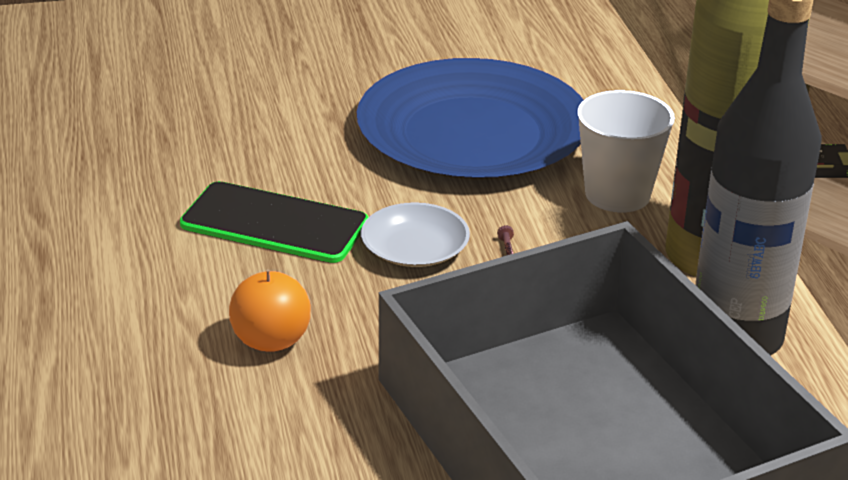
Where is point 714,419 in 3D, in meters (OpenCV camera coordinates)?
(0.217, 0.134, 1.182)

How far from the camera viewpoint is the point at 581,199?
1430 millimetres

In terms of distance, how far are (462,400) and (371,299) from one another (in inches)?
9.70

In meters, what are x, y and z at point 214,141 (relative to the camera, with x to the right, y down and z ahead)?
(-0.199, -0.093, 1.502)

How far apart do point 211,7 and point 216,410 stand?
0.670 metres

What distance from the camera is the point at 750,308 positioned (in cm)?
121.5

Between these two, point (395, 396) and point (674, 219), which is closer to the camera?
point (395, 396)

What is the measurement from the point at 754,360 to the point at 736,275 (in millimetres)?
98

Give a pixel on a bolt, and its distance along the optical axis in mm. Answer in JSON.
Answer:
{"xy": [506, 237], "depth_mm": 1361}

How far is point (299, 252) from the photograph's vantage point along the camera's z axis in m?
1.347

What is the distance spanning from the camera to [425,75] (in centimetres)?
157.9

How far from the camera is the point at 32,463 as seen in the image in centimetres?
113.7

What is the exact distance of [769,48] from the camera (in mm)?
1119

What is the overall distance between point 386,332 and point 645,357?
0.699 ft

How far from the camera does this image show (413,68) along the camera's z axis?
5.183 ft

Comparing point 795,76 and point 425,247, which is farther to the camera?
point 425,247

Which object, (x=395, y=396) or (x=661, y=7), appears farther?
(x=661, y=7)

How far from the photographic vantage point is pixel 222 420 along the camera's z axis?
117.8 cm

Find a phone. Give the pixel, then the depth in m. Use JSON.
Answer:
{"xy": [274, 221], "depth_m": 1.379}
